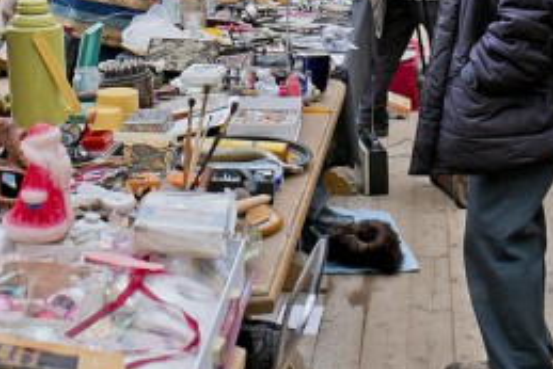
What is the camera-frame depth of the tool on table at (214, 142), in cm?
235.0
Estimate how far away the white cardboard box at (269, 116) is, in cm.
293.0
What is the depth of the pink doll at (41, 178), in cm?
187.6
